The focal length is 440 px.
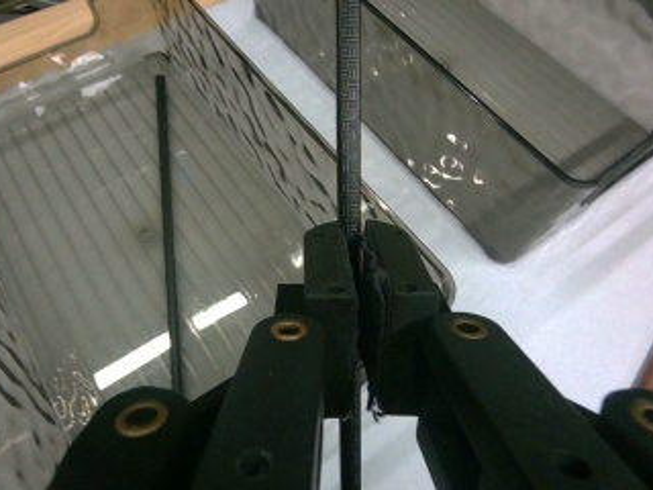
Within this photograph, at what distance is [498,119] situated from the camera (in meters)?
0.19

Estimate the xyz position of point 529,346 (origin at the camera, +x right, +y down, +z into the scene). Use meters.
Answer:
(0.100, 0.050, 0.222)

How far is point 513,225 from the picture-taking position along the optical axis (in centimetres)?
21.6

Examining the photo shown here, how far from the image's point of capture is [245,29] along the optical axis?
1.037 ft

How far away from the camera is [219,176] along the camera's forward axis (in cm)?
25.4

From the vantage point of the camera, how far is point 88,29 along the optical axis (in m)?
0.26

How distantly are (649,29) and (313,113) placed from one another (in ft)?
0.66

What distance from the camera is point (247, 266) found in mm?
231

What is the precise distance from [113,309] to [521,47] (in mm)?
317

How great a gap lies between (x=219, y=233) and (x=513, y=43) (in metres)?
0.25

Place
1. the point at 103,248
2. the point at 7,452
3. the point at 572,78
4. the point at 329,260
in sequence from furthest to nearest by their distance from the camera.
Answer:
1. the point at 572,78
2. the point at 103,248
3. the point at 7,452
4. the point at 329,260

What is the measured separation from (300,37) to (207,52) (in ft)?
0.27

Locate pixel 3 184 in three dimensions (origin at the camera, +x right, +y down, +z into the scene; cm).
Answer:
(-18.6, -3.5, 24.6)

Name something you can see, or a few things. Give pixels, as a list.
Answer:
- black chopstick (349, 123)

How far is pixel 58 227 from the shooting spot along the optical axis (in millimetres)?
235

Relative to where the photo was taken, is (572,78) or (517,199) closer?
(517,199)

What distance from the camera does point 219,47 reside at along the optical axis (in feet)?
0.70
